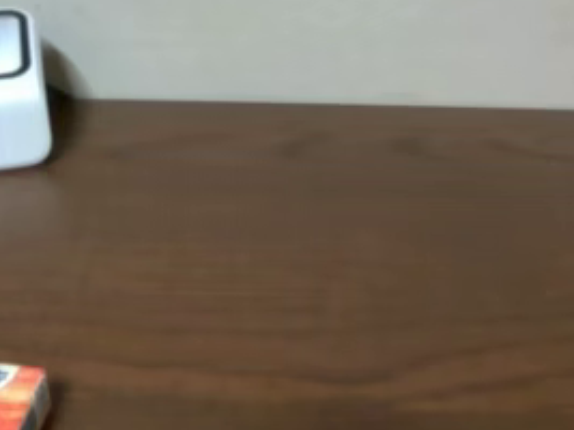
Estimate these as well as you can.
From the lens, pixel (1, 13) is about 20.6in away.
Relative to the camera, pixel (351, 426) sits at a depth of 12.1in.
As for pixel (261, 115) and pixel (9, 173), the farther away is pixel (261, 115).
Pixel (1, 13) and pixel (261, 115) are 8.6in apart.
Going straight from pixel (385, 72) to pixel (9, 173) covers 12.3in.
